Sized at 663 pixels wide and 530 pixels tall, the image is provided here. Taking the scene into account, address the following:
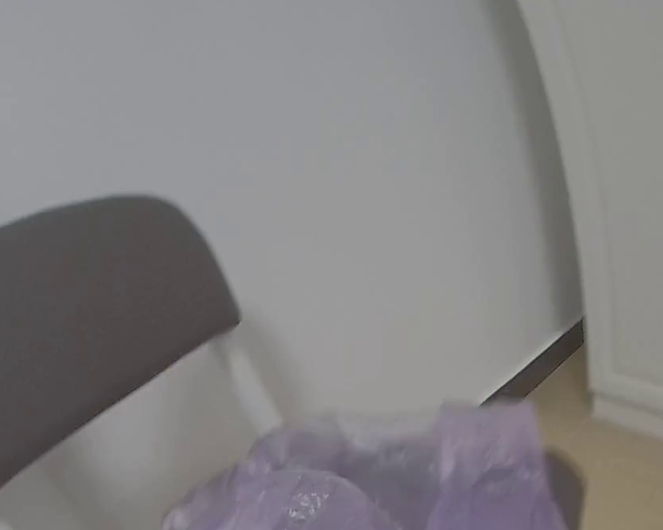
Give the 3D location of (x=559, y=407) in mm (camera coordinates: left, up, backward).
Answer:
(-609, -347, -970)

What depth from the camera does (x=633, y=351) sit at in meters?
0.76

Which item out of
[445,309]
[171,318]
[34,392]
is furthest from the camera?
[445,309]

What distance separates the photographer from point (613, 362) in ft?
2.67

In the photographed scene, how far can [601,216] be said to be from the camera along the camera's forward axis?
0.75 m

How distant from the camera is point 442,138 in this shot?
903mm

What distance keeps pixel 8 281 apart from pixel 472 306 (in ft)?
2.92

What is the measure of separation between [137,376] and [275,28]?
64.1 cm

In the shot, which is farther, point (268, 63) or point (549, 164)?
point (549, 164)

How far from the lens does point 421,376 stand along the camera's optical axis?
881 millimetres

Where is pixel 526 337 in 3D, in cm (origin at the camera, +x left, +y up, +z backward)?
(-52.5, -17.5, -105.2)

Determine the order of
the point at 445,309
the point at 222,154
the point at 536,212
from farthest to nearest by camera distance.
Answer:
the point at 536,212 > the point at 445,309 > the point at 222,154

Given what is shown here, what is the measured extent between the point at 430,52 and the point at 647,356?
0.79 meters

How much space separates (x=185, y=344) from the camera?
17.55 inches

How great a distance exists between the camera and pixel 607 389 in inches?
33.06

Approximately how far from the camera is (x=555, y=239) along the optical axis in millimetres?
1100

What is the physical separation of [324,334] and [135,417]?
0.37 m

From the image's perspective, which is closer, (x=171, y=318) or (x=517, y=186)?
(x=171, y=318)

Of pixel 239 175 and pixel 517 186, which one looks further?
pixel 517 186

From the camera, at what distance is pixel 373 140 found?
2.697ft

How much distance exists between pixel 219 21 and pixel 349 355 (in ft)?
2.13

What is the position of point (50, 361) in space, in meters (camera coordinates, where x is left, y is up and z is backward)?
(0.264, -0.078, -0.336)

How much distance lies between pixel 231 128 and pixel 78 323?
436 millimetres
